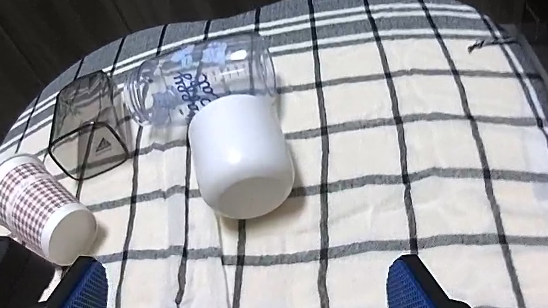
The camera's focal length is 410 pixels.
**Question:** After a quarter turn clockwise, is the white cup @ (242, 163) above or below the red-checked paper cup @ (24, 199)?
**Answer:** below

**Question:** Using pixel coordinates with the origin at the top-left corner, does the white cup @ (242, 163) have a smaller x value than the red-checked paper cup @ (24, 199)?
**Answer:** no

